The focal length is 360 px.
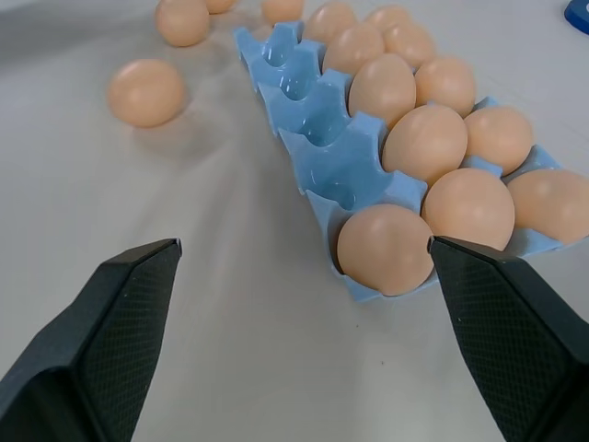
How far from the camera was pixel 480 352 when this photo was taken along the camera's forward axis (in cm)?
7.7

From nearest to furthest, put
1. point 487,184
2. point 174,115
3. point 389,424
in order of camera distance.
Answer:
point 389,424 → point 487,184 → point 174,115

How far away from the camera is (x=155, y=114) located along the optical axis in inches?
9.44

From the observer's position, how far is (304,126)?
0.786 feet

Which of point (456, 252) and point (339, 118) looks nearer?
point (456, 252)

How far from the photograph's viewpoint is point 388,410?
0.144 meters

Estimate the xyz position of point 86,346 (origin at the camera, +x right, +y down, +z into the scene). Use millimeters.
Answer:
(-31, 20, 56)

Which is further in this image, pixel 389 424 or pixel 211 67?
pixel 211 67

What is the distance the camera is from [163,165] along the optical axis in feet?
0.754

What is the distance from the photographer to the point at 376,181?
0.642 ft

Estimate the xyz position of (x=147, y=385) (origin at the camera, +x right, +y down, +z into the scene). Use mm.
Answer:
(-30, 35, 76)

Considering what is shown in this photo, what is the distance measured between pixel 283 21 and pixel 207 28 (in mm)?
73

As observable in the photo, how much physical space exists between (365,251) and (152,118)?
0.168m

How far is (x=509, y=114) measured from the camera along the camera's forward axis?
0.693 ft

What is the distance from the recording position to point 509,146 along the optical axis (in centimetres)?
20.4

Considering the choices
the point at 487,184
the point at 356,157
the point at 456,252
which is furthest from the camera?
the point at 356,157

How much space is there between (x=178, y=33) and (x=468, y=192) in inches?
10.46

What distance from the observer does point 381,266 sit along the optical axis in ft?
0.523

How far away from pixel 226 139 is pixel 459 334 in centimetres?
20.0

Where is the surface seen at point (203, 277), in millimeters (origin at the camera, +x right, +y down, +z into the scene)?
(-42, 29, 180)

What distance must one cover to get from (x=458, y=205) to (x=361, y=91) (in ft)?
0.326

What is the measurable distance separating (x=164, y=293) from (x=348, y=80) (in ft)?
0.659

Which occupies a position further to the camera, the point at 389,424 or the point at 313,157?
the point at 313,157
